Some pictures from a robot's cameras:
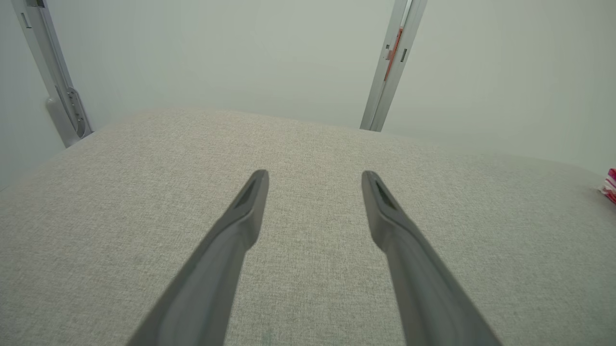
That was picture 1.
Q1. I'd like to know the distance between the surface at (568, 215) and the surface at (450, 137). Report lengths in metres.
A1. 0.516 metres.

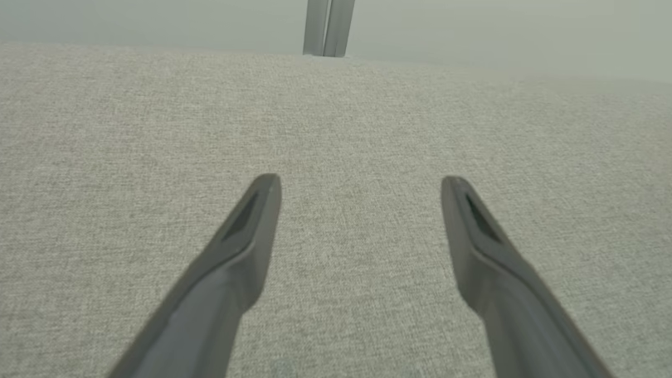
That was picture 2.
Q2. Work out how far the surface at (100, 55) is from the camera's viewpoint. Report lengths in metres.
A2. 0.318 metres.

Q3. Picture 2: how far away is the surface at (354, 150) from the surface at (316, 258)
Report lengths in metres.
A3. 0.089 metres.

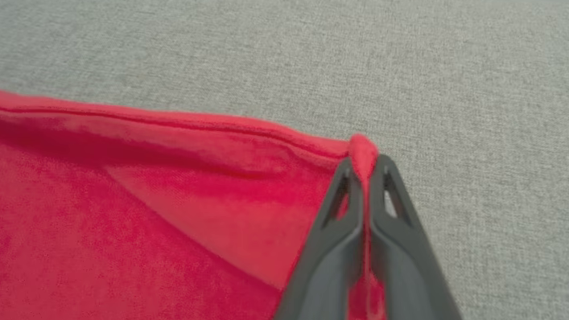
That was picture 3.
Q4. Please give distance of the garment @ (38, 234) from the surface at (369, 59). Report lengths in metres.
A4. 0.165 metres.

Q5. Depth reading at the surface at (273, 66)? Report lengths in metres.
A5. 0.208 metres.

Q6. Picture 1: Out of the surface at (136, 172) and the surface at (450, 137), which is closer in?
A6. The surface at (136, 172).

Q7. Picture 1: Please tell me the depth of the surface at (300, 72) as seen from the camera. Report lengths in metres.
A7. 0.702 metres.

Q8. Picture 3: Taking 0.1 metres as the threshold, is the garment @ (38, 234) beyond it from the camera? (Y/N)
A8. Y.

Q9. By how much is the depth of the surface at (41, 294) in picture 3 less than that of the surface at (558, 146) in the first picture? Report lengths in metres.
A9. 0.636 metres.

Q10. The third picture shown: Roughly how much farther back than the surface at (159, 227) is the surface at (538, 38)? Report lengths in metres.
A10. 0.069 metres.

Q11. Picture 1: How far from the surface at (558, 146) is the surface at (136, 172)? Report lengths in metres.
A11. 1.202 metres.

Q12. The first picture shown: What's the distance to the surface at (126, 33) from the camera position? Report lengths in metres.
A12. 0.663 metres.

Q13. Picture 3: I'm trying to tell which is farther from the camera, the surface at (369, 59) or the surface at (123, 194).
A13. The surface at (369, 59).

